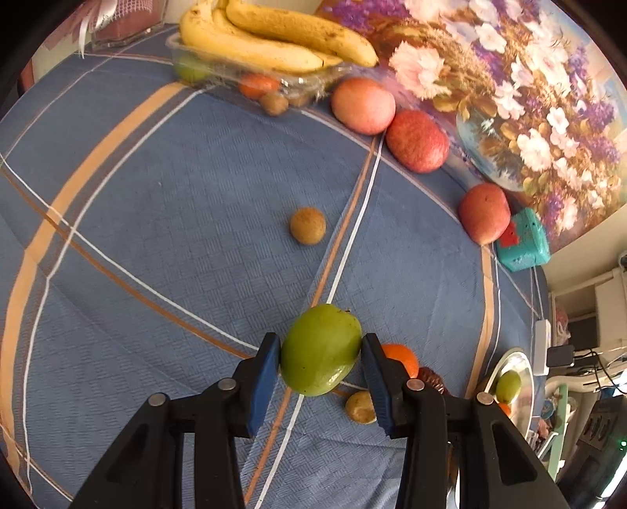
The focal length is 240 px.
the green fruit seen at (320, 349)-the spot at (267, 258) closer to camera = green fruit seen at (320, 349)
viewer distance to the spot at (369, 433) (millimeters) = 153
distance camera to the spot at (493, 157) (millimeters) = 246
Euclidean distance the spot at (371, 152) to the green fruit seen at (320, 349) (millimeters) = 214
distance between the spot at (334, 338) and the spot at (267, 258) (millimeters) = 76
